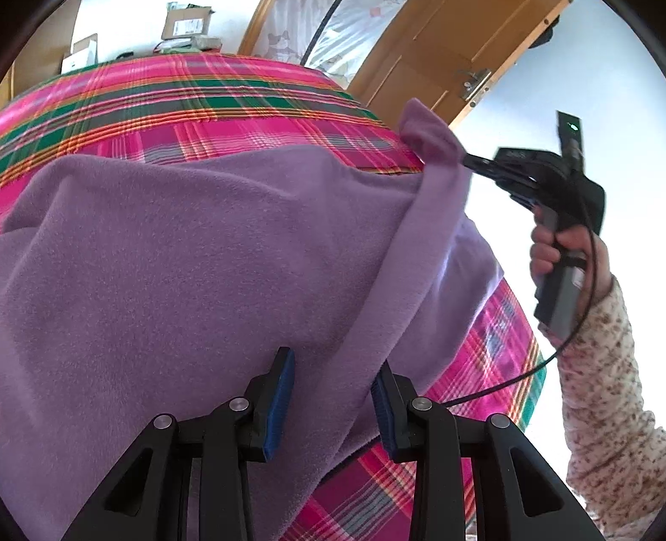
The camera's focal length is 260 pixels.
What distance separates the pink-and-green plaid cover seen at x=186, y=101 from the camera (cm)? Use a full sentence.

Seen from the camera, the pink-and-green plaid cover seen at x=186, y=101 lies at a depth of 21.7 centimeters.

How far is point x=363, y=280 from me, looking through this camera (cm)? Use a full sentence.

From the lens, point x=363, y=280 is about 15.9 centimeters away.

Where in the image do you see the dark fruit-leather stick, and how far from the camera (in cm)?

I'd need a view that shows the dark fruit-leather stick, and this one doesn't.

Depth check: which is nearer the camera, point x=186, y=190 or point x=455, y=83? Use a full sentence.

For point x=186, y=190 versus point x=455, y=83, closer to the camera is point x=186, y=190.

